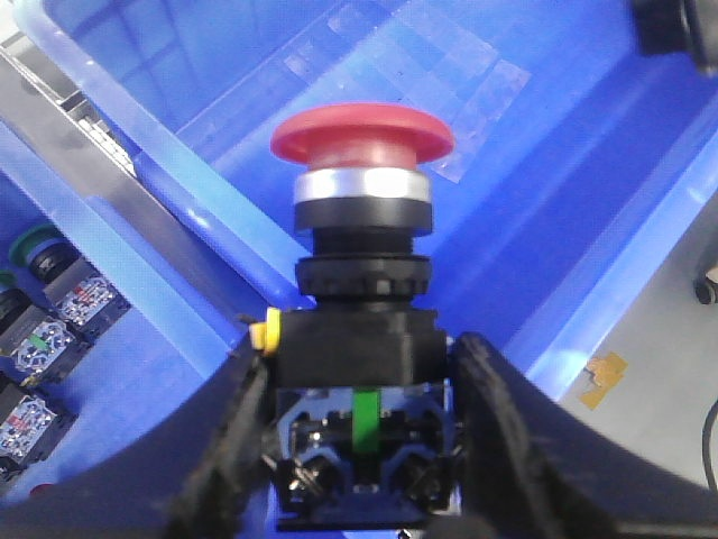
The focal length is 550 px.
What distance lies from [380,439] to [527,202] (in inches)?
13.77

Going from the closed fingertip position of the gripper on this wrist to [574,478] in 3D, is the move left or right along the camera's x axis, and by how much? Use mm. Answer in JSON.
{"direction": "right", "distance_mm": 25}

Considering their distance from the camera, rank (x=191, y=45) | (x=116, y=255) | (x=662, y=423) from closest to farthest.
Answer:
(x=116, y=255) → (x=191, y=45) → (x=662, y=423)

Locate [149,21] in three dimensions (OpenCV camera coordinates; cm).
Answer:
(-11.3, -12.1, 30.0)

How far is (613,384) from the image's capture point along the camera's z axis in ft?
4.00

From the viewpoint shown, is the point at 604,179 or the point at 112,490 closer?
the point at 112,490

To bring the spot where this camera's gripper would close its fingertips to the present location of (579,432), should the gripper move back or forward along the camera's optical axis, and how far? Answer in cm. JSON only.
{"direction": "back", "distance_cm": 4.1}

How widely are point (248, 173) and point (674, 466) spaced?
3.758 feet

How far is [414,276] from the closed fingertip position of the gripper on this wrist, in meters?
0.03

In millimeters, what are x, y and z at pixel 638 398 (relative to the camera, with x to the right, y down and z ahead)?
(601, 326, 1203)

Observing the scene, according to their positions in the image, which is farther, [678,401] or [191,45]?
[678,401]

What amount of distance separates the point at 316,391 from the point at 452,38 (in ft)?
1.43

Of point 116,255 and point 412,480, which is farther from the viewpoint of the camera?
point 116,255

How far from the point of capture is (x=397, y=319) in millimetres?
110

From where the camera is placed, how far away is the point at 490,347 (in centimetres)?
10.5

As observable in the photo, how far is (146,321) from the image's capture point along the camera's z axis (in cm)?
38.3

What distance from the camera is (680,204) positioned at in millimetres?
242

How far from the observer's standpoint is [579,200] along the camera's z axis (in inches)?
16.80

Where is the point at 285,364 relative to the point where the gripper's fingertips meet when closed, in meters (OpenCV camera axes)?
(-0.014, -0.010, -0.009)

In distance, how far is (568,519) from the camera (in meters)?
0.06

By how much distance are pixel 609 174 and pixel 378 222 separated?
1.236 ft

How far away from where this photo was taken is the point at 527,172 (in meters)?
0.43

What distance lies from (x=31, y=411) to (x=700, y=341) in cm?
132.9

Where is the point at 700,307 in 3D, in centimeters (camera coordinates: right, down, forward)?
(78.2, 13.9, 128.2)

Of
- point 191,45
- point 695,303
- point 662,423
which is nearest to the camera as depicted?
point 191,45

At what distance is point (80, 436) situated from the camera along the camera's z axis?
0.36m

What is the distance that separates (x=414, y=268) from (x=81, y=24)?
255mm
